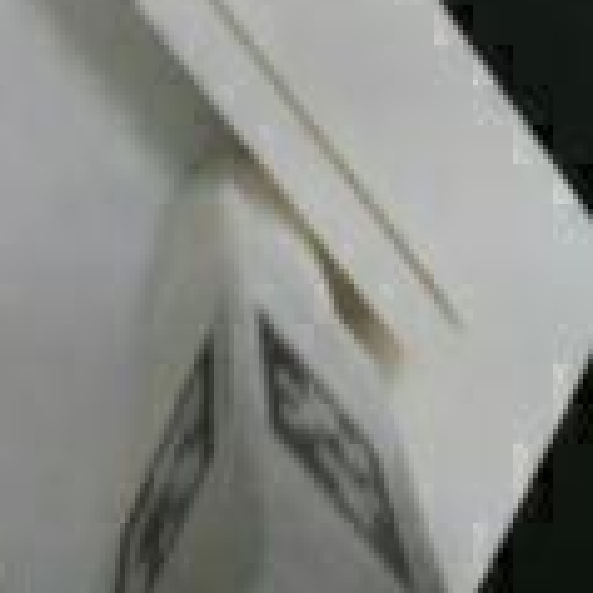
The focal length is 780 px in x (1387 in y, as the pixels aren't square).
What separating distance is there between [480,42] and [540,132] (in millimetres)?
17

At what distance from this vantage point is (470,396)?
0.134 m

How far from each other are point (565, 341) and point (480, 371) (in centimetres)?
1.5

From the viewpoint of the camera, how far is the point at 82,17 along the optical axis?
0.140 meters

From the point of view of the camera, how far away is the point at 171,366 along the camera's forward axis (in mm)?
109

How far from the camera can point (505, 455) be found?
13.7 cm

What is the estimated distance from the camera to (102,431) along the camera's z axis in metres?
0.156

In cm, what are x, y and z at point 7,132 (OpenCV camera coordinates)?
(-5.3, -1.7, 14.3)

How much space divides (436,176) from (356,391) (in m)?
0.027

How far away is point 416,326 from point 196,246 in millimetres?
37

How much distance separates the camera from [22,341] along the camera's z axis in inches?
5.94

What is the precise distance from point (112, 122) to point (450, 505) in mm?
72

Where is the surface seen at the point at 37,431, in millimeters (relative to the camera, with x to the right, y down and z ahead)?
(-51, 15, 155)

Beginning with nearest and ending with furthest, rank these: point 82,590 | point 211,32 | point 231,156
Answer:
point 211,32
point 231,156
point 82,590

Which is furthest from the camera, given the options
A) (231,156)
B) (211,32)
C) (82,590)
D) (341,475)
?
(82,590)

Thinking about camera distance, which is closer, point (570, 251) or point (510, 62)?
point (570, 251)

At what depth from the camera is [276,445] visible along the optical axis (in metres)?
0.079

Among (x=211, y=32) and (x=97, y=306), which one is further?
(x=97, y=306)

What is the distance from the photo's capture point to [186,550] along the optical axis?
7.8 centimetres

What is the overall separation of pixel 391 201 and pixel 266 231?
0.020 meters

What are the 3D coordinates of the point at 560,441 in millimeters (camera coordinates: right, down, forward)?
(56, 17, 170)

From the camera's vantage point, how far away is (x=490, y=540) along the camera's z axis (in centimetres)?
13.9

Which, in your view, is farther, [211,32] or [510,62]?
[510,62]
